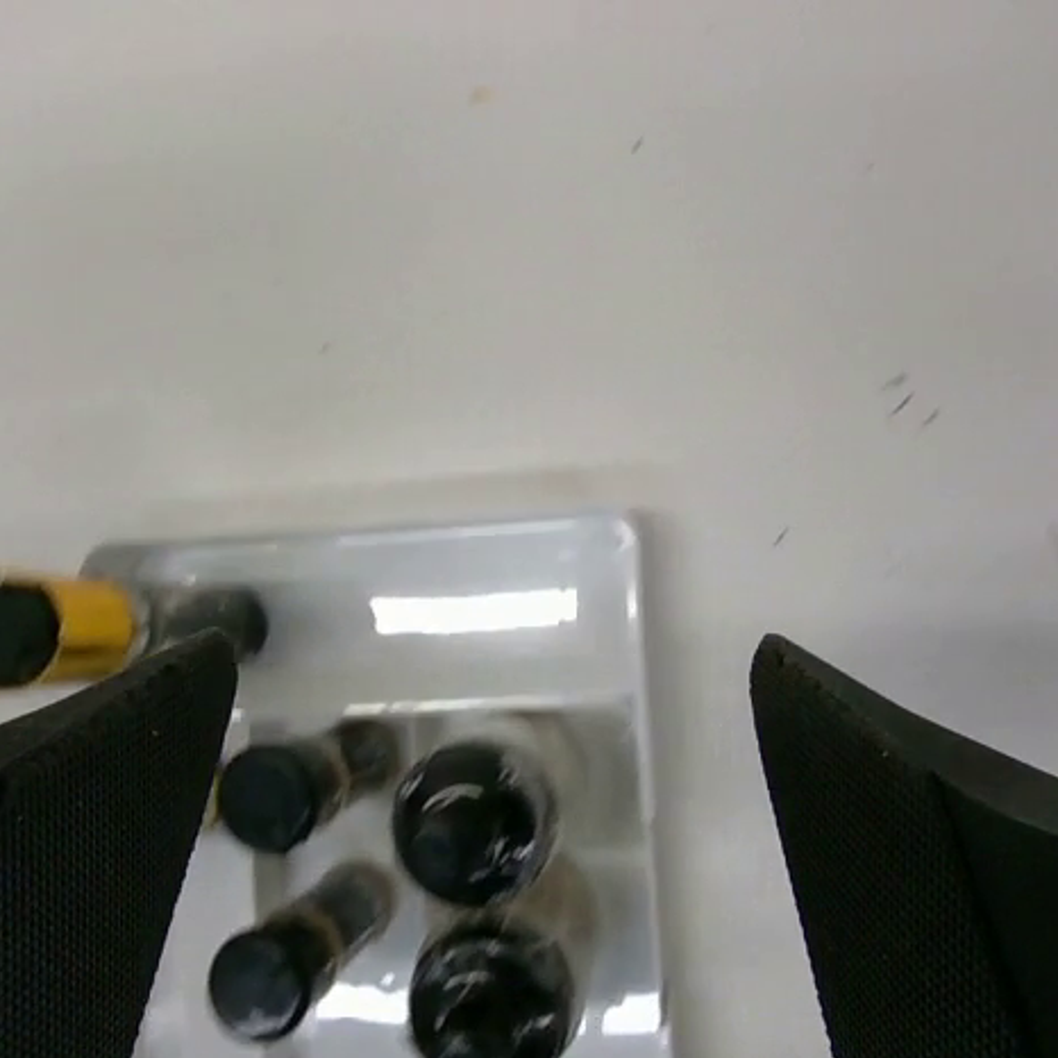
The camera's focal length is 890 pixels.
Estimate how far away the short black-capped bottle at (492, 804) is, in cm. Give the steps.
True size ≈ 5.5 cm
Edge pixels: (437, 749), (548, 860)
Apparent size = sqrt((548 - 437)^2 + (860 - 749)^2) = 157 px
Distance = focal length * true size / apparent size = 890 * 5.5 / 157 = 31.2 cm
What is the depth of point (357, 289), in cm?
45.8
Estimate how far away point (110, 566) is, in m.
0.469
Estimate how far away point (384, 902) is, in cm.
41.4
